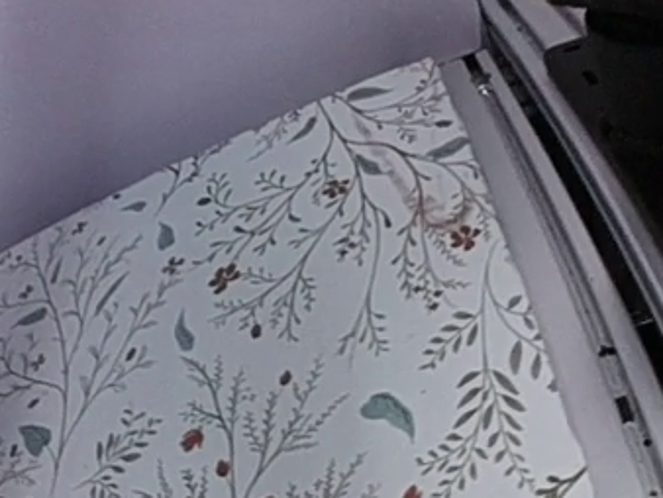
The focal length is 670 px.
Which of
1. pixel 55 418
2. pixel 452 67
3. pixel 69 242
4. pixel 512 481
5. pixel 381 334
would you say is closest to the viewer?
pixel 512 481

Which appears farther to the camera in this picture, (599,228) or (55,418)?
(55,418)

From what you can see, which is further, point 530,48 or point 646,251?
point 530,48

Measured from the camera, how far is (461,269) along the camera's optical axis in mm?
283

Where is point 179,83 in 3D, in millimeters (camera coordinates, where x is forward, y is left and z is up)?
(486, 114, 126)

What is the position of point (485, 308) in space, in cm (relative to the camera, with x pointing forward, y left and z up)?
(26.2, -6.2, -2.3)

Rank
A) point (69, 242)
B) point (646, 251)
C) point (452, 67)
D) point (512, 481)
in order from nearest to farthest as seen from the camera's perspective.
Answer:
point (512, 481) → point (646, 251) → point (452, 67) → point (69, 242)

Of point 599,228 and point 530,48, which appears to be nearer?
point 599,228

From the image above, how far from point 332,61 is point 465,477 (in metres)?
0.349

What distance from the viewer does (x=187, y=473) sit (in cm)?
26.6

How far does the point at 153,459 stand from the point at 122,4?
1.058 ft

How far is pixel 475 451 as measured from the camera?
8.63 inches

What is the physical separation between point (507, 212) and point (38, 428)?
0.267m

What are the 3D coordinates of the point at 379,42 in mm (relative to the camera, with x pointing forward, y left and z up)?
(477, -35, 152)

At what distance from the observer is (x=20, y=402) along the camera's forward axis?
35.3 centimetres

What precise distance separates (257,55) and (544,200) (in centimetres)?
25.4

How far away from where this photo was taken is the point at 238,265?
1.154 ft

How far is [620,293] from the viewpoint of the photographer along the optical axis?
0.261 metres

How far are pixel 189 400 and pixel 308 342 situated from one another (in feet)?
0.205

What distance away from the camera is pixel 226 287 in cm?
34.3

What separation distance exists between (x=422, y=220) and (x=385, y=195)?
1.30 inches

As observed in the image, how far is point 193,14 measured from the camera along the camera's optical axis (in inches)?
17.86

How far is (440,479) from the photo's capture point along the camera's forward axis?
0.713 ft
